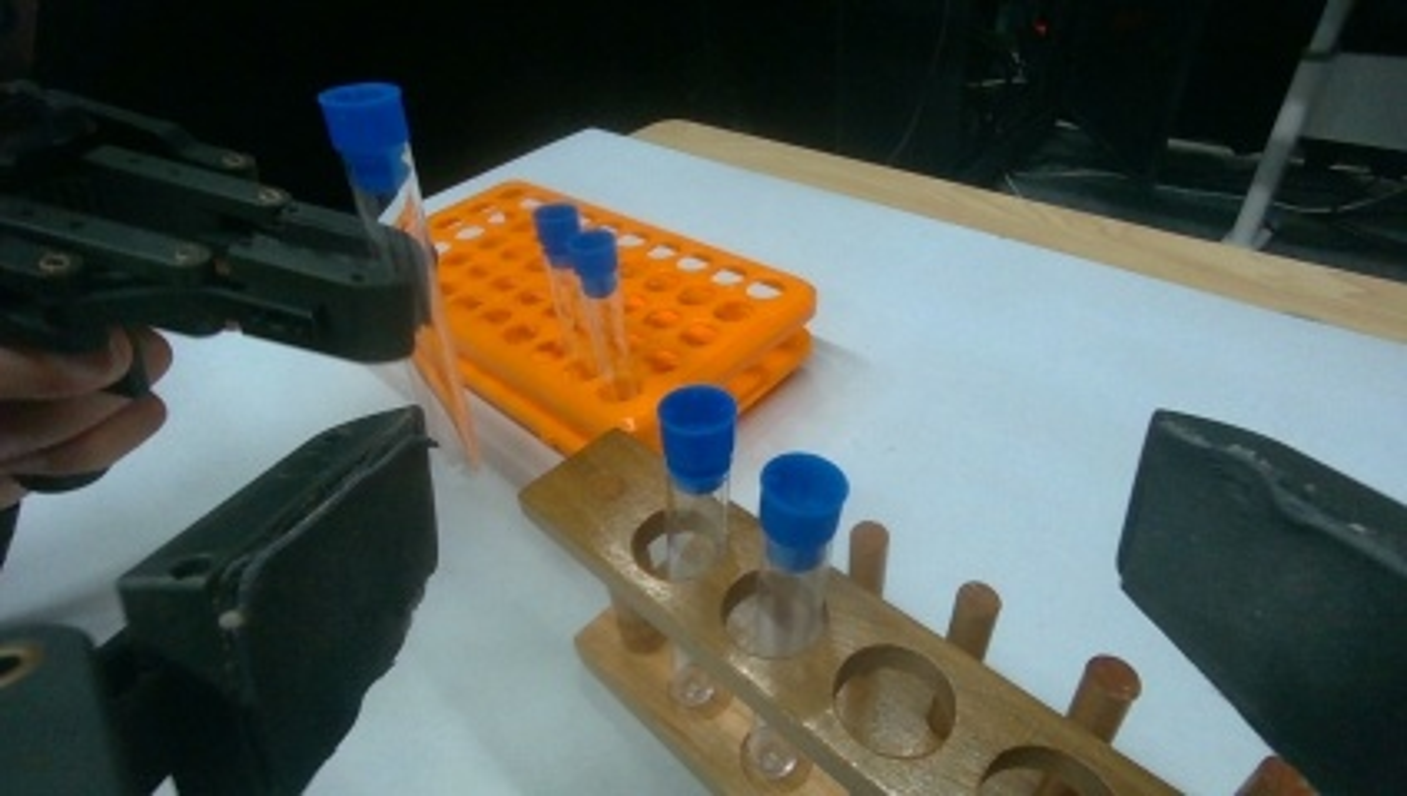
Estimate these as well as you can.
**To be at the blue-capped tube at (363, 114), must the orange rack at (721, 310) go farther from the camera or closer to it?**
closer

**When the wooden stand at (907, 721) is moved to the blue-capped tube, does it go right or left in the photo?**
left

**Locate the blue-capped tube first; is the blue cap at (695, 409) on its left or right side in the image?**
right

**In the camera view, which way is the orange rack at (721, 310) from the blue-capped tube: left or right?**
right

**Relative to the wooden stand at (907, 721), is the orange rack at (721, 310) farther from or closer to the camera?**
farther

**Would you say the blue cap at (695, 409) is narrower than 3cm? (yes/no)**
yes

